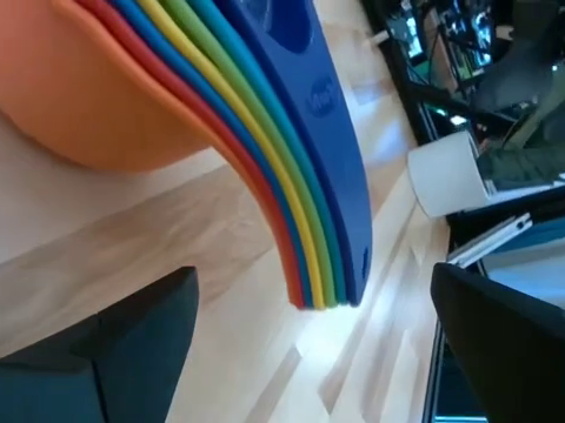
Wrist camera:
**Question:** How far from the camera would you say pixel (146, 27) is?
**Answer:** About 0.071 meters

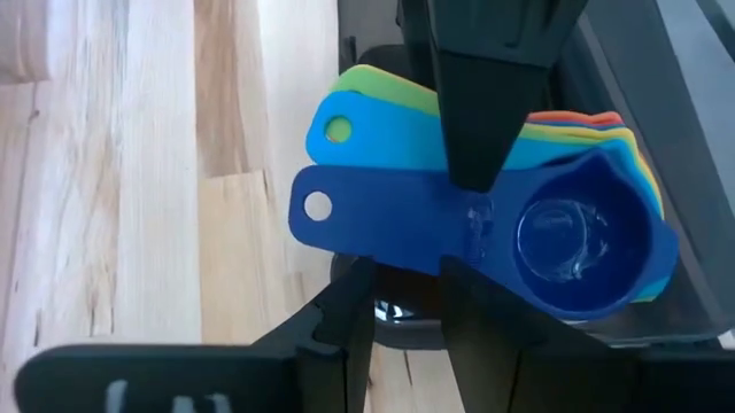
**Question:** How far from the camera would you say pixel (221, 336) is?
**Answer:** About 0.189 meters

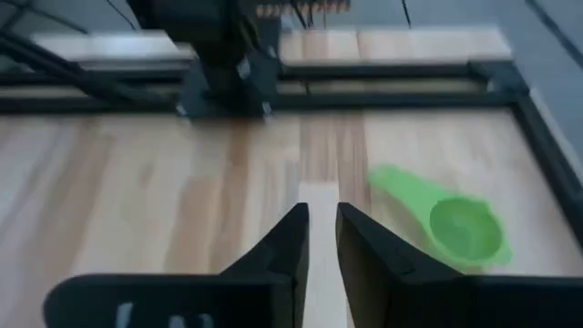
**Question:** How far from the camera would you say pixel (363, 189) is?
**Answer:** About 0.316 meters

